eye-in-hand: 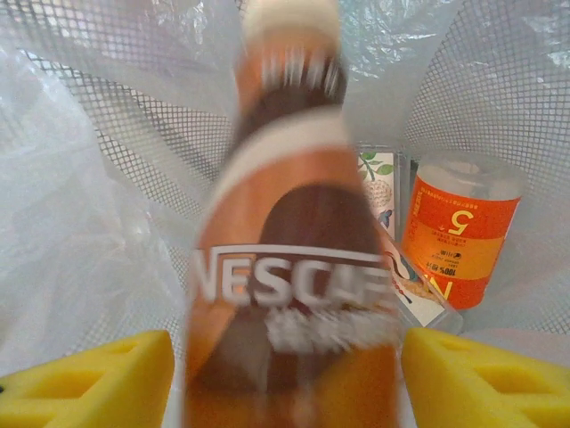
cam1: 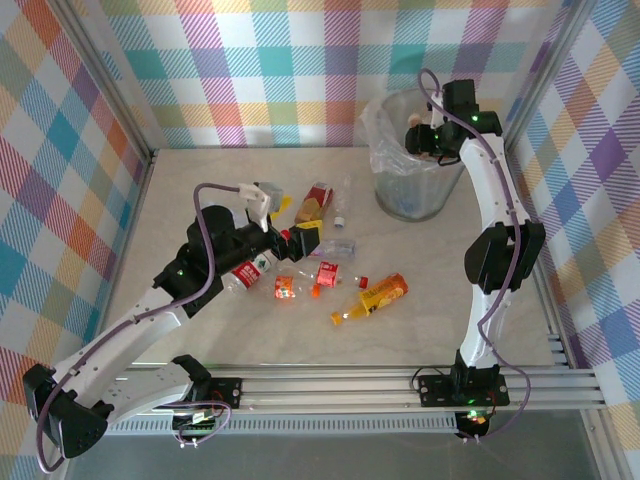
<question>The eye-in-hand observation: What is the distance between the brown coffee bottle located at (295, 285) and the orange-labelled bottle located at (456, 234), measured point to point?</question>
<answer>15.3 cm</answer>
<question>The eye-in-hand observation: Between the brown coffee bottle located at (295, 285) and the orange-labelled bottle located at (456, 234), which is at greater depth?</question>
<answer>The orange-labelled bottle</answer>
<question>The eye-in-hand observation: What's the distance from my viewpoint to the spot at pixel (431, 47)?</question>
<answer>16.7 cm</answer>
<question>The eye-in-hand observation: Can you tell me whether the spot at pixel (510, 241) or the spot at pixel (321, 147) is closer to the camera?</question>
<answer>The spot at pixel (321, 147)</answer>
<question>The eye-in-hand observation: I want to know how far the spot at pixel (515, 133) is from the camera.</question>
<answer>17.5 cm</answer>
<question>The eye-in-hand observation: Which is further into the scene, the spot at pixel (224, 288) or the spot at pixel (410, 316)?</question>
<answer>The spot at pixel (410, 316)</answer>
